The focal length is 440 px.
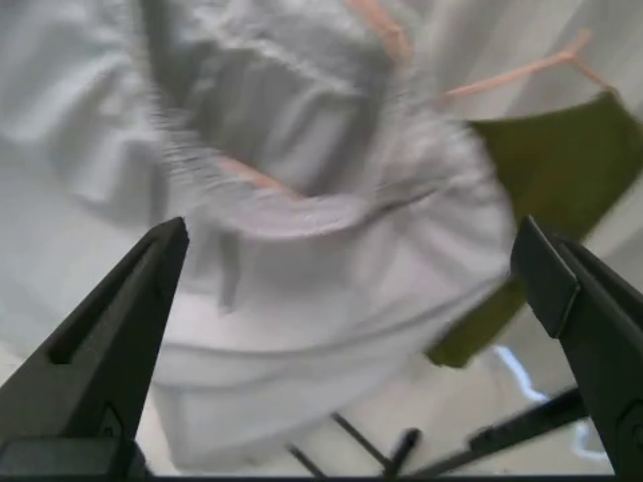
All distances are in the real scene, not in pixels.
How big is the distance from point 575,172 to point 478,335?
14.30 inches

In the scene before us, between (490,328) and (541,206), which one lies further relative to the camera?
(490,328)

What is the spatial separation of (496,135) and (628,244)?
30.42 inches

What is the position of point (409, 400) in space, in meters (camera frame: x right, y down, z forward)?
(0.255, 0.465, 1.256)

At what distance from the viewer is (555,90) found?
932mm

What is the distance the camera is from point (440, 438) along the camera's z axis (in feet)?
3.97

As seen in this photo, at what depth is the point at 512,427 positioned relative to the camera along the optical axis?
0.65m

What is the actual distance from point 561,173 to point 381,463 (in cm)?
92.1

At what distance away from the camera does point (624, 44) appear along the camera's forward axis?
32.23 inches

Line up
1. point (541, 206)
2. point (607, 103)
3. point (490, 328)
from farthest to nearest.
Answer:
point (490, 328) → point (541, 206) → point (607, 103)

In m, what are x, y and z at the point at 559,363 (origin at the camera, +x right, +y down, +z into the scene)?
(0.702, 0.362, 1.271)

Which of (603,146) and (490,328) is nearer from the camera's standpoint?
(603,146)

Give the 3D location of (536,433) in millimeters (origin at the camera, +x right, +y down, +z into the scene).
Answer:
(300, 268, 599)

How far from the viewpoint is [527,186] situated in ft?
1.63

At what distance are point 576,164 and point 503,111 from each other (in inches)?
23.37

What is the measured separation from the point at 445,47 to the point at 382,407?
0.96 m

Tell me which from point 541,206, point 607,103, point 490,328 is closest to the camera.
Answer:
point 607,103

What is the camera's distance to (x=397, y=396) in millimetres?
1252

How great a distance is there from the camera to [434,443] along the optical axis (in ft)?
3.92

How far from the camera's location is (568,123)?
0.44 meters

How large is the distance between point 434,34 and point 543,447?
1.23 m

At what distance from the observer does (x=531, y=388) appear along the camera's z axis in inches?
54.61
